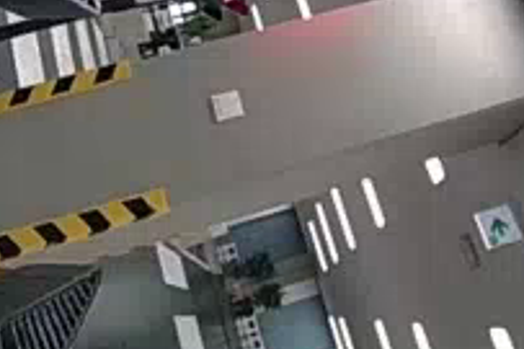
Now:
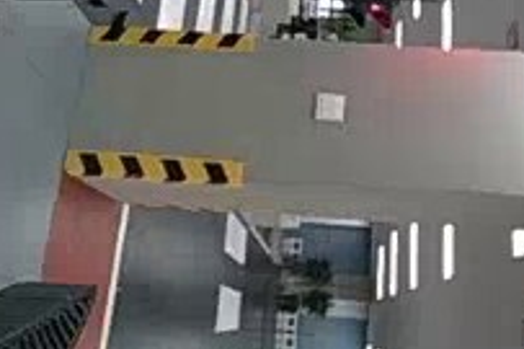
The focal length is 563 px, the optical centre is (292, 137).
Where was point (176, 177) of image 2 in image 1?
[101, 226]
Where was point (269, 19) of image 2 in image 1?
[129, 42]
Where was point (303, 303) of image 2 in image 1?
[256, 302]
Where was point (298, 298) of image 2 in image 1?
[250, 299]
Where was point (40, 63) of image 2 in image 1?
out of view
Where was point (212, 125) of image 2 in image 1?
[118, 162]
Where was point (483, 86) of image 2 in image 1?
[360, 39]
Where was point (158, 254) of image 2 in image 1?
[103, 311]
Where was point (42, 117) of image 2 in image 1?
out of view
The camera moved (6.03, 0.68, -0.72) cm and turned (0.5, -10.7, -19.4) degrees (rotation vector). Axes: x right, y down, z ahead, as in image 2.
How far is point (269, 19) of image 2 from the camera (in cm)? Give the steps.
Match in image 1: (129, 42)
Lens distortion: small
With the camera's turn undone = (129, 42) rotated by (-0.5, 10.7, 19.4) degrees = (275, 20)
Shift in x = 275 - 269 = 6 px, too small to triangulate
Estimated depth ≈ 857.4 cm
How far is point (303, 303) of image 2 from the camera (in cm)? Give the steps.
Match in image 1: (256, 302)
Lens distortion: small
With the camera's turn undone = (256, 302) rotated by (-0.5, 10.7, 19.4) degrees = (306, 303)
Shift in x = 306 - 303 = 3 px, too small to triangulate
Estimated depth ≈ 1180.9 cm
